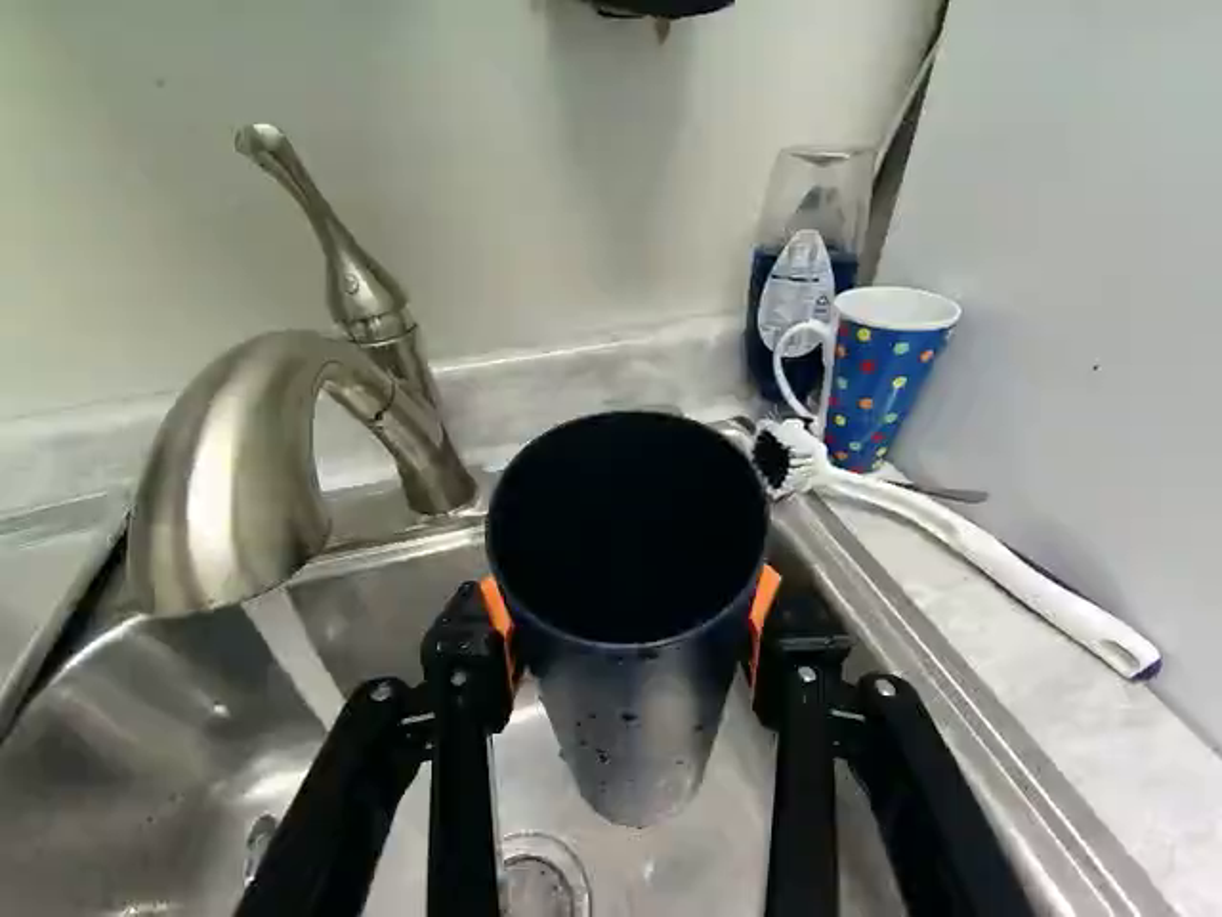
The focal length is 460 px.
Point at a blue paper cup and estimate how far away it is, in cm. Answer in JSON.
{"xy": [892, 333], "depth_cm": 32.4}
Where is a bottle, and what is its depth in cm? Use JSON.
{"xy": [816, 186], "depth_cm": 35.9}
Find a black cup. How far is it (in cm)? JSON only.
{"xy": [631, 516], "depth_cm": 15.2}
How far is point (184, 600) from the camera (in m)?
0.12
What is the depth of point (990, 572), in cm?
31.7
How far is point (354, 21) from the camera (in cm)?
28.1
